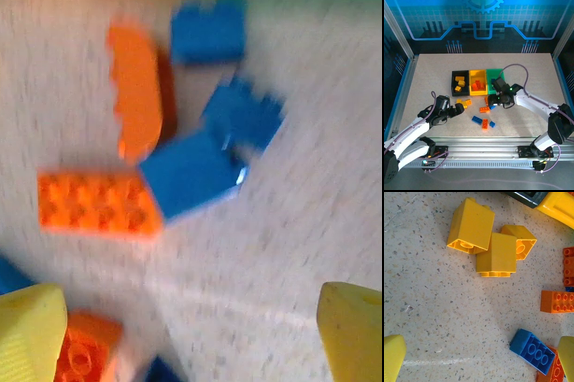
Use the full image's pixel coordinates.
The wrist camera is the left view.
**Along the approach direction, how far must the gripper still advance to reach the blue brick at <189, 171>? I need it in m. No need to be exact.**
0.08

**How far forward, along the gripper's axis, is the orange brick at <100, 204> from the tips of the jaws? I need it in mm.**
89

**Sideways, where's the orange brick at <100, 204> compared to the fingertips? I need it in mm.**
left by 45

